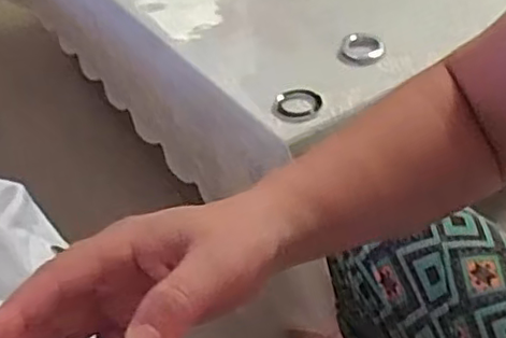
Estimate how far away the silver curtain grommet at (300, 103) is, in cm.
84.9
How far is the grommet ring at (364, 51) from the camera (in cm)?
93.1
